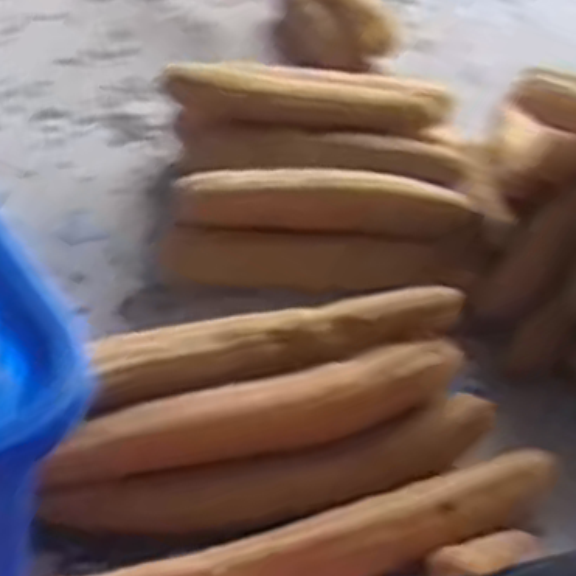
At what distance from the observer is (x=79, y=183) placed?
157.0 cm

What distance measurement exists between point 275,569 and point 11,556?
0.894 ft

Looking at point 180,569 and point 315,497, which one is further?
point 315,497

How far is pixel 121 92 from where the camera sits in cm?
181.0

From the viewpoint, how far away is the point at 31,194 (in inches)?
60.88

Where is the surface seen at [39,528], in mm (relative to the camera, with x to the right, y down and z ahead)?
(-246, 238, 1060)

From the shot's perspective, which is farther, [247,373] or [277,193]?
[277,193]

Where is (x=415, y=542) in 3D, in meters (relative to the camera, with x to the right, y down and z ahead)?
(0.126, 0.253, 1.088)

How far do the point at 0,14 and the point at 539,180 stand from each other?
1.097 m

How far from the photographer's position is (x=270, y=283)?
141.4cm

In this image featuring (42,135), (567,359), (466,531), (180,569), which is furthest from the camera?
(42,135)

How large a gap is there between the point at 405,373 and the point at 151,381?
0.873 feet

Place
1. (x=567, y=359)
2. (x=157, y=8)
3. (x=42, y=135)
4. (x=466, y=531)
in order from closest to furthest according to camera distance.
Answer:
(x=466, y=531), (x=567, y=359), (x=42, y=135), (x=157, y=8)

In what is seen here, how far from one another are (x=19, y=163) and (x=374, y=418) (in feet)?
2.394

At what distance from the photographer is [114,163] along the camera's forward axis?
1.624m

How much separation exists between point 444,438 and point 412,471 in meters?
0.050

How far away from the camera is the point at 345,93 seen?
1.555 meters

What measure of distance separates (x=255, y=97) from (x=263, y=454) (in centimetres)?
58.3

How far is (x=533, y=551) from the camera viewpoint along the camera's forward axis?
1.112 m

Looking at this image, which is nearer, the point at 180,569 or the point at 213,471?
the point at 180,569

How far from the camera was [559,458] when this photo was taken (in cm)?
120.0

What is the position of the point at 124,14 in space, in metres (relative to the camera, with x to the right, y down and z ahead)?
(-0.316, -0.529, 2.094)

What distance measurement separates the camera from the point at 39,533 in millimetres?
1061
